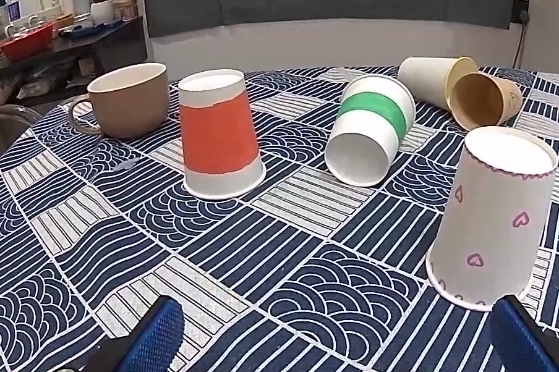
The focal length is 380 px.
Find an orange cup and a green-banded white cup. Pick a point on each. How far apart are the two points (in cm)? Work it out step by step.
Orange cup: pixel (218, 133), depth ~ 27.6 cm
Green-banded white cup: pixel (370, 139), depth ~ 28.5 cm
Offset in the image plane ~ 11.4 cm
Depth offset = 28.5 - 27.6 = 0.9 cm
Total distance = sqrt(offset in the image plane**2 + depth offset**2) = sqrt(11.4**2 + 0.9**2) = 11.4 cm
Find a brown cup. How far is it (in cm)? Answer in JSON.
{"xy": [484, 96], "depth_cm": 41.3}
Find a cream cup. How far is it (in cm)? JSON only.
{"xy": [425, 77], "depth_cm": 44.6}
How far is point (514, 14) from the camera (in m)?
1.094
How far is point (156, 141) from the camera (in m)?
0.386
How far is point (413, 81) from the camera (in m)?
0.465
